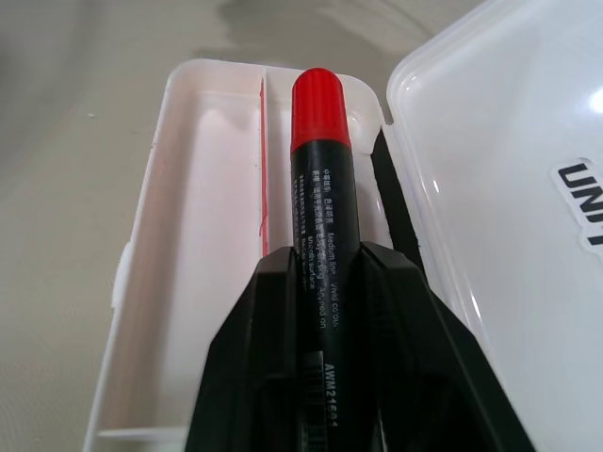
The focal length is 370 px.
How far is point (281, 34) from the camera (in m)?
0.217
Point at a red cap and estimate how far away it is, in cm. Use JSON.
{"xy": [318, 118], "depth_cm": 10.8}
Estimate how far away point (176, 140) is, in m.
0.148
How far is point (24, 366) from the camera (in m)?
0.103
